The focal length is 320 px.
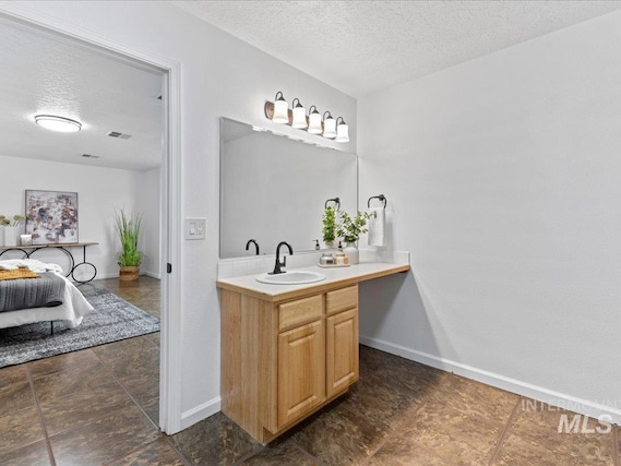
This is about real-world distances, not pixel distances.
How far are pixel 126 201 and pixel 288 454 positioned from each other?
6570 mm

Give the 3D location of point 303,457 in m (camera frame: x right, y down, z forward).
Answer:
(-0.03, 1.11, 1.58)

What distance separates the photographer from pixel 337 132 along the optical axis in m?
2.79

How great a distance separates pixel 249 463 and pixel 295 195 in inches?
70.7

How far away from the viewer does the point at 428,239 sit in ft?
8.54

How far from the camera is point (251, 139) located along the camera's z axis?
7.19ft

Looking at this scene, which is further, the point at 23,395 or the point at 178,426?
the point at 23,395

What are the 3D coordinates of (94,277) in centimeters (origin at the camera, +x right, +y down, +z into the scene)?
(-429, 89, 628)

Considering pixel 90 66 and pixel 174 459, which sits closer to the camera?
pixel 174 459

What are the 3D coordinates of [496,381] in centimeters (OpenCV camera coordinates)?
(131, 105, 227)

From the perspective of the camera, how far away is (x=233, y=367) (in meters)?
1.87

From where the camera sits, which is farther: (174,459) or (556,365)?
(556,365)

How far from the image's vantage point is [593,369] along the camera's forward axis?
1929mm

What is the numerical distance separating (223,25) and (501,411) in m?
2.92

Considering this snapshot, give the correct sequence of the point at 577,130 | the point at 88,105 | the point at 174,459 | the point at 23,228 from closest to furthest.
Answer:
1. the point at 174,459
2. the point at 577,130
3. the point at 88,105
4. the point at 23,228

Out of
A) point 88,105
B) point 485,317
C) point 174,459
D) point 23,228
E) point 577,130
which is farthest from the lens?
point 23,228

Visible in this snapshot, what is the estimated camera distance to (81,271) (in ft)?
20.2

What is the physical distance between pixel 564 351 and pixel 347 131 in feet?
7.32

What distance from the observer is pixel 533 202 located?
212 cm

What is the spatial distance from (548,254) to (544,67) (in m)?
1.21

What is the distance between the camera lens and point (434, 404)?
81.1 inches

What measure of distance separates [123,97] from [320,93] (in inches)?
72.7

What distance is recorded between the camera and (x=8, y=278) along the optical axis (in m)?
3.09
